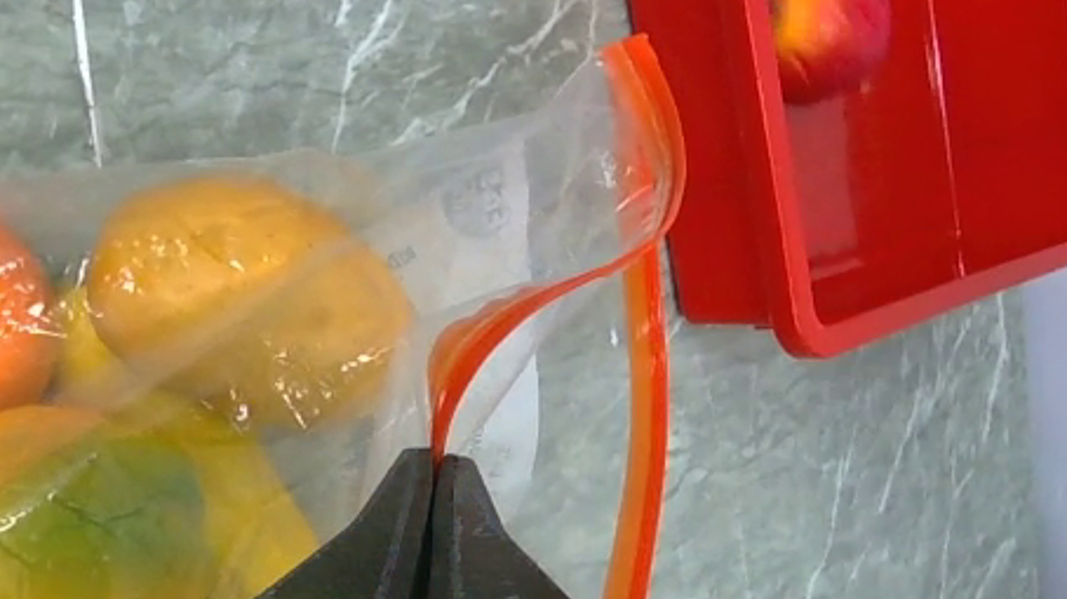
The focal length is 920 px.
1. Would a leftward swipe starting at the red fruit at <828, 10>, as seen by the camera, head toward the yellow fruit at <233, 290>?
yes
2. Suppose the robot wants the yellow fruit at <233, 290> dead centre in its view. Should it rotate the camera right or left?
left
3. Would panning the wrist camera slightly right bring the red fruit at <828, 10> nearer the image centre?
yes
